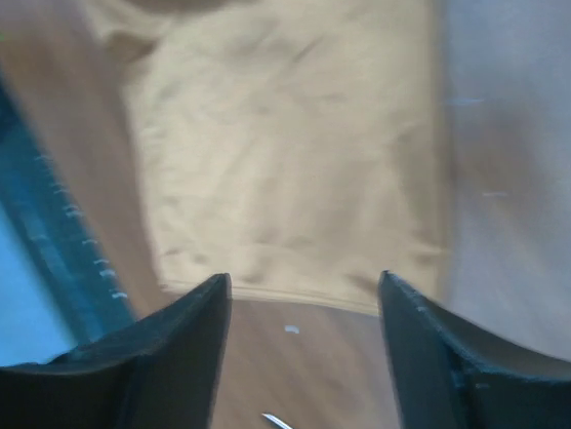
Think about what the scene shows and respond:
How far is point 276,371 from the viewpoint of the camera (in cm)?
32.6

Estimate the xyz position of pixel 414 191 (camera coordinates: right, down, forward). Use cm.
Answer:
(7.9, -1.4, 24.3)

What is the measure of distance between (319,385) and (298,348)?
1.31 inches

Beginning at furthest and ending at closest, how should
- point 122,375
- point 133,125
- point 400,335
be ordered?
point 133,125 > point 400,335 > point 122,375

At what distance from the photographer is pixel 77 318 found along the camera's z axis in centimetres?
43.6

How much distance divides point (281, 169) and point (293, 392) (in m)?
0.180

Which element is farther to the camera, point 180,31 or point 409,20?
point 180,31

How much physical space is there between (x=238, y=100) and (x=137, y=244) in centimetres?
17.0

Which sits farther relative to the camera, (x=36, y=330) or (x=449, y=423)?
(x=36, y=330)

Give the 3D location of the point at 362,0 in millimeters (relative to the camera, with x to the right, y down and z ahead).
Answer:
(45, -124, 237)

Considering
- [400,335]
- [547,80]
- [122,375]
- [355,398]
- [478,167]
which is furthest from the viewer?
[355,398]

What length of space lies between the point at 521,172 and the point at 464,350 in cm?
17.6

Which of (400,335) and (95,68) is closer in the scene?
(400,335)

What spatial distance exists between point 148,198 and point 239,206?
95 mm

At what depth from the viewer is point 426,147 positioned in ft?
0.772

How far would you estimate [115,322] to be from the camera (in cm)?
41.1

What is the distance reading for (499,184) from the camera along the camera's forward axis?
0.722ft

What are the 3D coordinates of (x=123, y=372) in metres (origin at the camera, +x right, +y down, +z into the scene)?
(-0.026, 0.025, 0.064)

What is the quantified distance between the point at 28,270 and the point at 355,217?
390mm

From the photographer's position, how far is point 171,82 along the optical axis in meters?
0.316

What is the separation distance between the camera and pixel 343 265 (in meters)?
0.276

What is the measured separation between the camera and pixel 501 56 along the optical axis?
0.208 m

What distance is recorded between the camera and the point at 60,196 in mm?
411
